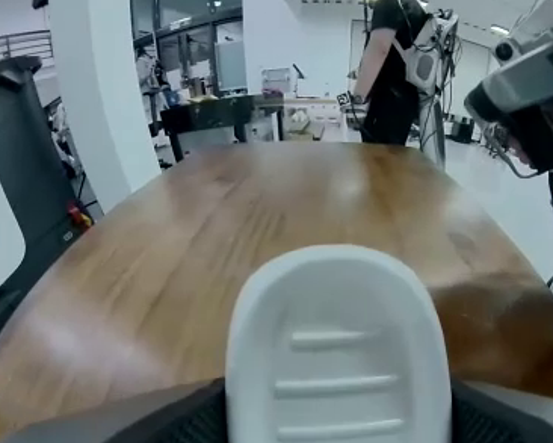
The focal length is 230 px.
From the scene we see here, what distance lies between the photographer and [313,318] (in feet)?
0.293

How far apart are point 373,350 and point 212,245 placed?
0.584 ft

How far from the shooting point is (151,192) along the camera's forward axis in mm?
381

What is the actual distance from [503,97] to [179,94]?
145.7 centimetres

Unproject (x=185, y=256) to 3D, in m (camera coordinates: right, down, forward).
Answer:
(-0.085, 0.030, 0.213)

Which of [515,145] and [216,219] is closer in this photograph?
[515,145]

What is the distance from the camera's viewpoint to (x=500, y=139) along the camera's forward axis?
0.389ft

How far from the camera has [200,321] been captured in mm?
146

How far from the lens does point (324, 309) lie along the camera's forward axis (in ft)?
0.290

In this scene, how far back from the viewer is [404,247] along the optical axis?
18.8 cm

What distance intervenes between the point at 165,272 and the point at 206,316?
0.071 m

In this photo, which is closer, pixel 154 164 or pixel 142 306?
pixel 142 306

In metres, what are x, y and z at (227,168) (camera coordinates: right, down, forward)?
(-0.091, -0.097, 0.438)

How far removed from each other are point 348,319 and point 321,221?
162 millimetres

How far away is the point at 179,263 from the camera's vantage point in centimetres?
20.4

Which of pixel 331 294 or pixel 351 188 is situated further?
pixel 351 188

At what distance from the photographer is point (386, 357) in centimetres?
7.6

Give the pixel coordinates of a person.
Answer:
(390,53)
